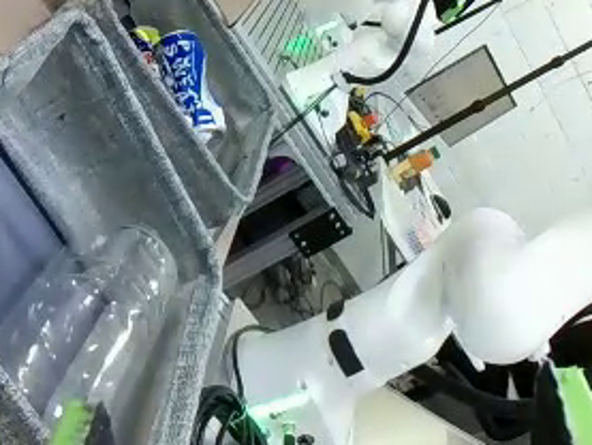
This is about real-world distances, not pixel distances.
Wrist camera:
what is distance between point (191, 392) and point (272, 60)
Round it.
66 inches
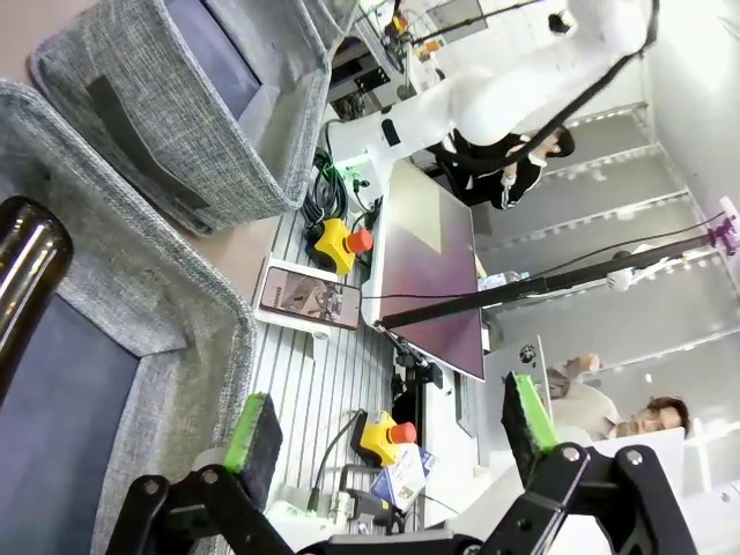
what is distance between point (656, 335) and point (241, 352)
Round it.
117 inches
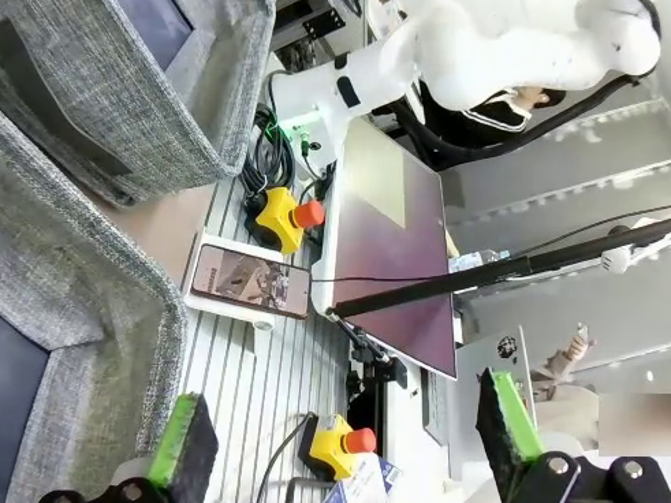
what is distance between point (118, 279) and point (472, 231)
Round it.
131 inches
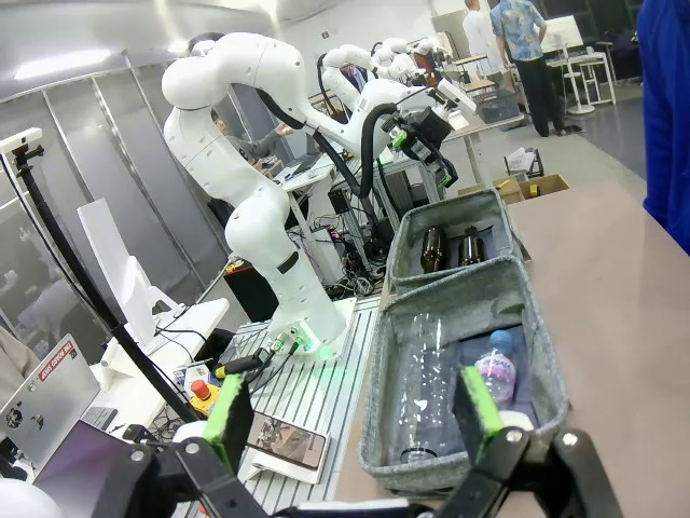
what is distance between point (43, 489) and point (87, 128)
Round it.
117 inches
